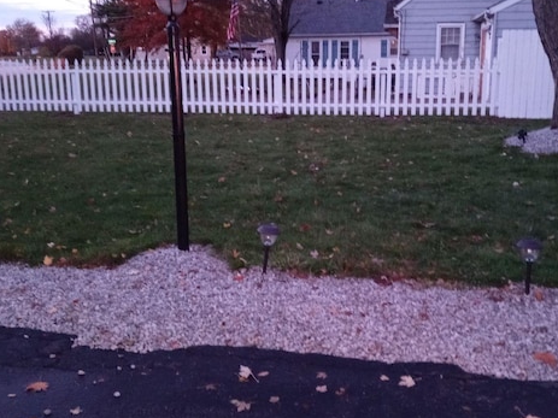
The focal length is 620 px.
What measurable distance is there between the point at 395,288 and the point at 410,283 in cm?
16

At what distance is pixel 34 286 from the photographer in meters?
4.97

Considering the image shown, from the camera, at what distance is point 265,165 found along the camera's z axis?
348 inches

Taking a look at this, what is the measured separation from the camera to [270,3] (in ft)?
59.5

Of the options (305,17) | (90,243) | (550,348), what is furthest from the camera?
(305,17)

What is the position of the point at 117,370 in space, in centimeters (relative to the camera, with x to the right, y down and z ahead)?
(-94, 94, 369)

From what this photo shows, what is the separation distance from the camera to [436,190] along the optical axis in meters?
7.18

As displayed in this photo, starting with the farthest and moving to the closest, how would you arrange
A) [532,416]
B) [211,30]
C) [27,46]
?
[27,46] > [211,30] > [532,416]

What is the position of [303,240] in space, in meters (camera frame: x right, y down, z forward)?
(0.22, 0.29, 5.68)

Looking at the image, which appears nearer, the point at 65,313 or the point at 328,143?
the point at 65,313

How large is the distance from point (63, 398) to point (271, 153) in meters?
6.62

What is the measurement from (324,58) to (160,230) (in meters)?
29.7

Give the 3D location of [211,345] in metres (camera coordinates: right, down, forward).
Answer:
(-0.42, 0.86, 3.97)

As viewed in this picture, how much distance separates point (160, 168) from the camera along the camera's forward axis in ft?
28.9

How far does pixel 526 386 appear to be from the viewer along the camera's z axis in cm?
333

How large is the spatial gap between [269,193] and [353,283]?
9.05ft

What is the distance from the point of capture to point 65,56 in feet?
101

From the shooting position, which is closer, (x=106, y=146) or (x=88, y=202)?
(x=88, y=202)

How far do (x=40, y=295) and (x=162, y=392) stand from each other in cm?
182

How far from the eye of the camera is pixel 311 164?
28.9 feet

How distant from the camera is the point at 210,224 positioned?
20.5 feet

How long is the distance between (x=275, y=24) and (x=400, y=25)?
4.21 m

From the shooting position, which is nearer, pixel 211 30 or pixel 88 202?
pixel 88 202
